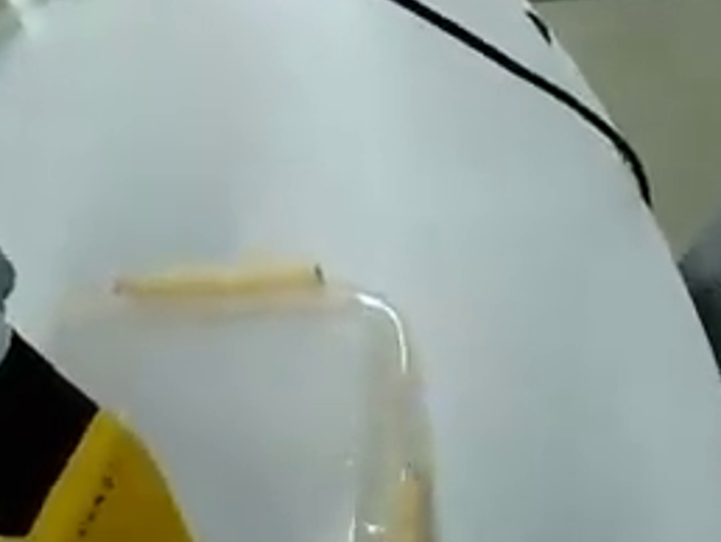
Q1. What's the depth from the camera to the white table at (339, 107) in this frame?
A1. Roughly 31.7 cm.

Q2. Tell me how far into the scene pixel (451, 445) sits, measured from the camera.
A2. About 20.1 cm.

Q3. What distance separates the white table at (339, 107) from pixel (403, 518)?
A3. Around 21.7 cm.

